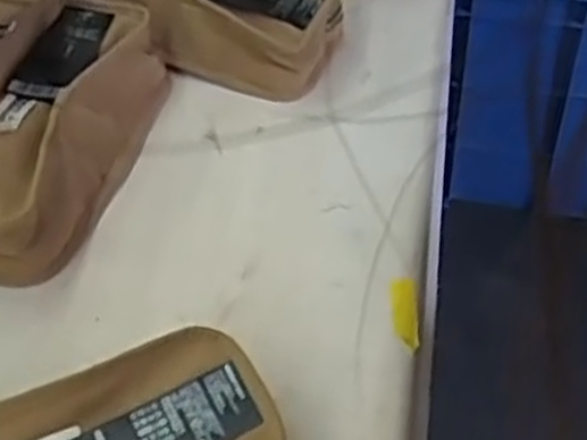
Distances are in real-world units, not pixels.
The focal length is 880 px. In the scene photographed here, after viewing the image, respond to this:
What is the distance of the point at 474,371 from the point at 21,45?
90.1 centimetres

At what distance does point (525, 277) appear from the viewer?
137.5 cm

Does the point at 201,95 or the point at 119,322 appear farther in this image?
the point at 201,95

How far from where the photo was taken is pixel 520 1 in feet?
3.677

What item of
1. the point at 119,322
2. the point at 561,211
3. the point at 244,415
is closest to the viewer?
the point at 244,415

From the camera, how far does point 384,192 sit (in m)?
0.516

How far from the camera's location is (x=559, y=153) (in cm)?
130.9

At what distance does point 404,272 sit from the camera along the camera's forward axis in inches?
19.13

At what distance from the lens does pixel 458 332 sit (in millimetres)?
1331

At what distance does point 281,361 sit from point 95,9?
26.9 cm

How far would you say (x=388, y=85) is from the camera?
56.5cm

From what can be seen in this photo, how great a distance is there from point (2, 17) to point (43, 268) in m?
0.145

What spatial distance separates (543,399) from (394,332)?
2.933 ft

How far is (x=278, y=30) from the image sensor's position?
55.3cm

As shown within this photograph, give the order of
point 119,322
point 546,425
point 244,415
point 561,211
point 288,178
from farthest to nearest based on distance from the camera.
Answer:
point 561,211
point 546,425
point 288,178
point 119,322
point 244,415

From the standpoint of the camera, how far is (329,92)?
0.574 m

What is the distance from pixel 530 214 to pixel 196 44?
93.4 centimetres

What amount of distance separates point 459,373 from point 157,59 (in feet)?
2.806

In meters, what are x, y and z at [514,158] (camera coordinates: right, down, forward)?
(0.340, -0.095, 1.324)

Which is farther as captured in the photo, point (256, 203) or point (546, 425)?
point (546, 425)

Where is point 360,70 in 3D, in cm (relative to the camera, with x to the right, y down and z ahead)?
(4.5, -9.9, 58.4)

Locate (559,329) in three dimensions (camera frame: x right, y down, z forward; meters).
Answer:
(0.415, 0.171, 1.339)
